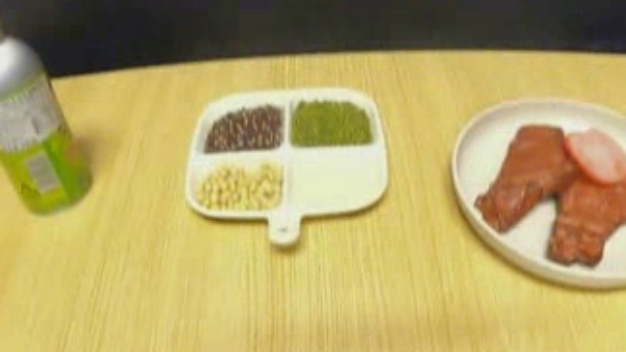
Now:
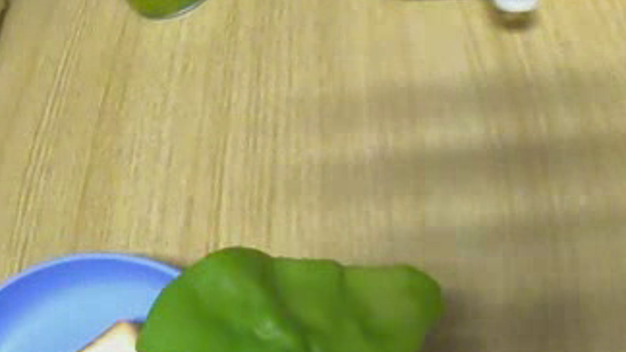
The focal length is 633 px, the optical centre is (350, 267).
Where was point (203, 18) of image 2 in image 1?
[72, 219]
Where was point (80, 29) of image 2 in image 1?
out of view
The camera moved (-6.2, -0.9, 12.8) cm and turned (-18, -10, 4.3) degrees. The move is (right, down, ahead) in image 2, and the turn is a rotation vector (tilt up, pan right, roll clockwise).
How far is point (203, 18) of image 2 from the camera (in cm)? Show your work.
Same point in image 1: (72, 219)
Lens distortion: too large to triangulate
Depth ≈ 36.2 cm
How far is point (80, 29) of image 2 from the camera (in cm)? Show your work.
Same point in image 1: out of view, so can't triangulate
Depth ≈ 38.7 cm
